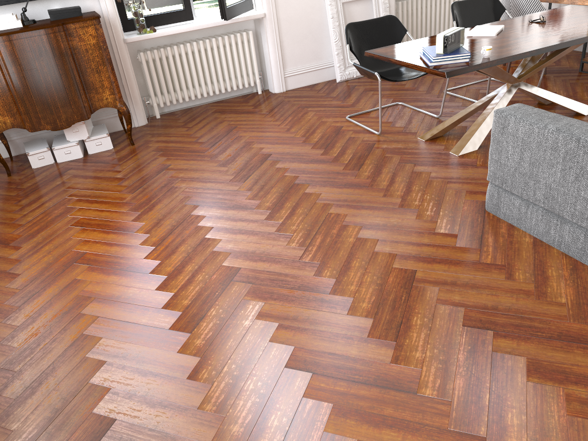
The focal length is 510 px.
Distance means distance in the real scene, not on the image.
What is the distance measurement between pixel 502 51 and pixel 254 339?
8.76ft

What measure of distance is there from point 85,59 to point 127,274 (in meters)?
2.50

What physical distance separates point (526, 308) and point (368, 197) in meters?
1.41

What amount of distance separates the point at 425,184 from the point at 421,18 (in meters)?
4.03

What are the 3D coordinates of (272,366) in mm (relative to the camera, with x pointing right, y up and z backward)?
(-96, -599, -2258)

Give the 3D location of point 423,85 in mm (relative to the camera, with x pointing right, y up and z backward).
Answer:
(1438, 1619, -5654)

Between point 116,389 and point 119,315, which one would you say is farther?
point 119,315

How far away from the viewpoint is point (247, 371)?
225 cm

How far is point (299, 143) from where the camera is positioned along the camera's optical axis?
4.58m

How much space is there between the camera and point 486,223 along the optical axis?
3.06 metres

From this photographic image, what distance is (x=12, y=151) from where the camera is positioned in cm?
520

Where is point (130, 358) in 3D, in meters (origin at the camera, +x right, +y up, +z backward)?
(-0.78, -0.60, -2.41)

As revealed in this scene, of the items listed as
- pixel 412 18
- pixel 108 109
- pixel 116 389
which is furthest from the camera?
pixel 412 18

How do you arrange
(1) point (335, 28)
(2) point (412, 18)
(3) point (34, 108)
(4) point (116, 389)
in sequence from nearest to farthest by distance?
(4) point (116, 389) → (3) point (34, 108) → (1) point (335, 28) → (2) point (412, 18)

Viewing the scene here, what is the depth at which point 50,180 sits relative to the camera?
4.52 m

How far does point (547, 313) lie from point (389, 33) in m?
3.28

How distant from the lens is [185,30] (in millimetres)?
5367

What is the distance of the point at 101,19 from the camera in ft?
16.5

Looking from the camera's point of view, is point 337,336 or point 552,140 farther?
point 552,140

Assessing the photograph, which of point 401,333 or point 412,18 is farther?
point 412,18

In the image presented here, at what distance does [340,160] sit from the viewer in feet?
13.6

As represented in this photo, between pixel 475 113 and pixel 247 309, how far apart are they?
319 cm

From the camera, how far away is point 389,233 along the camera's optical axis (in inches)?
122
